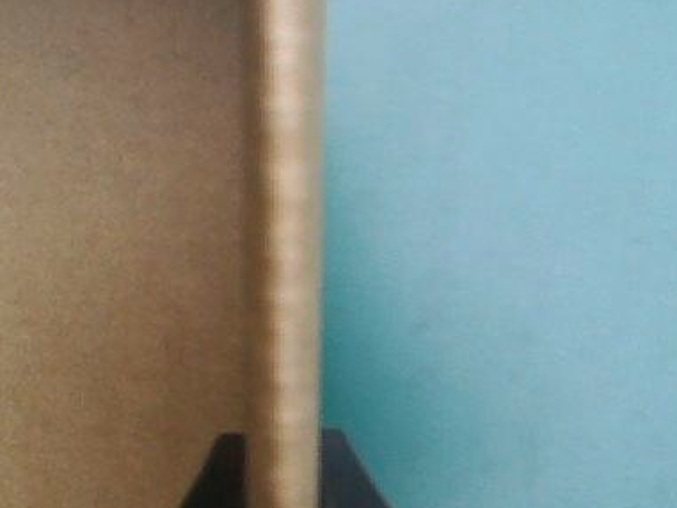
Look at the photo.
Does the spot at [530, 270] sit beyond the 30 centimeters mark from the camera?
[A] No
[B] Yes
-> A
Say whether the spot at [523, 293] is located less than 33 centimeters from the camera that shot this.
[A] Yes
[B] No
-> A
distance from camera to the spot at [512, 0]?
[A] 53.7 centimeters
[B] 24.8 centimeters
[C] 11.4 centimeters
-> B
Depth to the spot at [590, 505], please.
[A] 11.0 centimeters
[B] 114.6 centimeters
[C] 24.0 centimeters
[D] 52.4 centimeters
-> C
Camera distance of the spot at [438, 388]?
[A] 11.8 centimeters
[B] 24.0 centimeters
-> B
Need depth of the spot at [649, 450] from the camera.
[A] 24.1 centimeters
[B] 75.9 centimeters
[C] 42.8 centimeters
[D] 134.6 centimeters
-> A
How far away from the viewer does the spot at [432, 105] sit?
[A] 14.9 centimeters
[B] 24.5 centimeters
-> B
